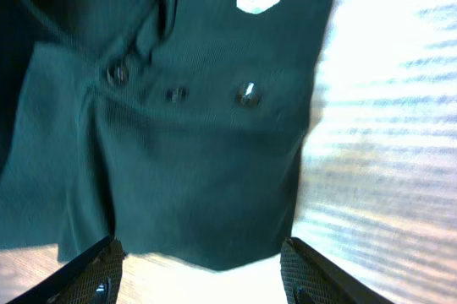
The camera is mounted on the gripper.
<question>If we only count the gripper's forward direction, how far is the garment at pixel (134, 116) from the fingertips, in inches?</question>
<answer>4.8</answer>
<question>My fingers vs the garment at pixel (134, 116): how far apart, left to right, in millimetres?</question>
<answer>left 50</answer>
